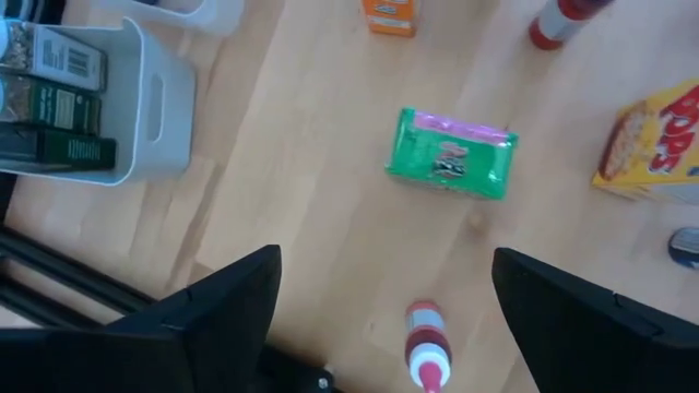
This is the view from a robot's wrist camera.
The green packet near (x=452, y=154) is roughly 4 cm across.
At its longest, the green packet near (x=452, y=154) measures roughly 7 cm.
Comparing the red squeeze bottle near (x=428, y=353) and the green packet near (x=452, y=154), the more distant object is the red squeeze bottle.
